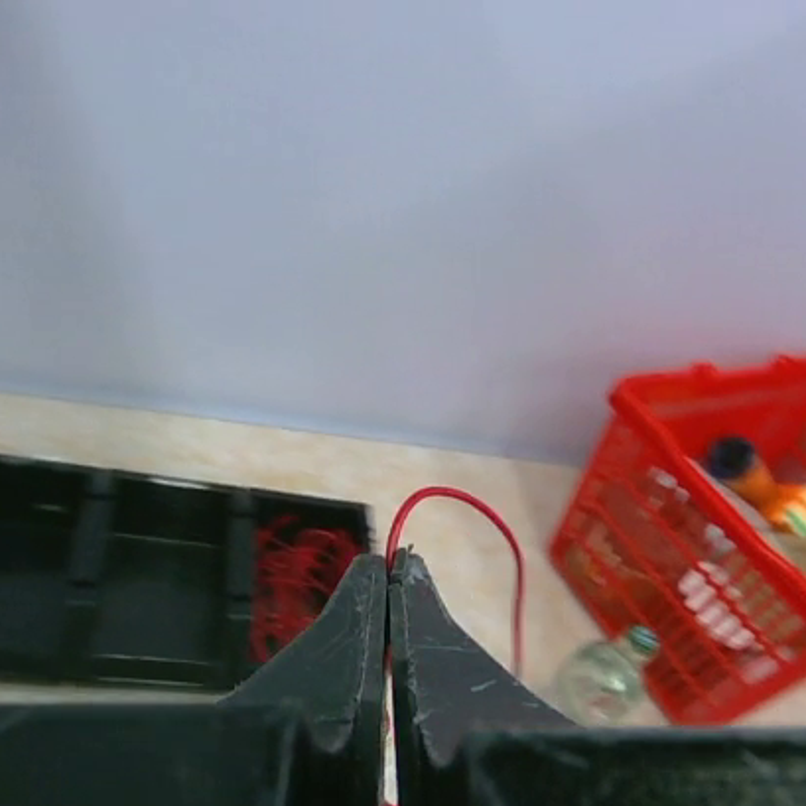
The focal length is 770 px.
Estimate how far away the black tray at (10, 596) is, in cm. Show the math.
True size ~ 17.6 cm
Edge pixels: (120, 680), (148, 477)
Apparent size = sqrt((148 - 120)**2 + (680 - 477)**2) = 205 px
Depth = focal length * true size / apparent size = 770 * 17.6 / 205 = 66.1 cm
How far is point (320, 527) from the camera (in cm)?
73.4
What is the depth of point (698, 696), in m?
0.739
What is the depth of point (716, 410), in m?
0.866
